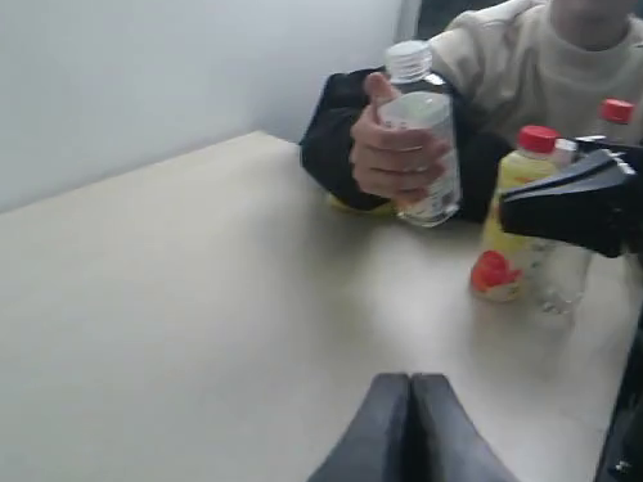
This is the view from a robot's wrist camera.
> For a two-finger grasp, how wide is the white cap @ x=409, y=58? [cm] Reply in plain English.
The real width of the white cap @ x=409, y=58 is roughly 3.8 centimeters.
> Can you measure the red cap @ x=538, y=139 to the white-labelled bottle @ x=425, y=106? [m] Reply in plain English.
The red cap @ x=538, y=139 and the white-labelled bottle @ x=425, y=106 are 0.184 meters apart.
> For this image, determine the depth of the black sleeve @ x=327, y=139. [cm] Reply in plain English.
Seen from the camera, the black sleeve @ x=327, y=139 lies at a depth of 73.5 centimeters.
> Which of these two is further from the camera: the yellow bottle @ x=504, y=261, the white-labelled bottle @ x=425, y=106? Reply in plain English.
As for the yellow bottle @ x=504, y=261 and the white-labelled bottle @ x=425, y=106, the farther away is the yellow bottle.
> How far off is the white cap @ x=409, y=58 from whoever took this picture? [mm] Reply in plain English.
The distance between the lens and the white cap @ x=409, y=58 is 511 millimeters.
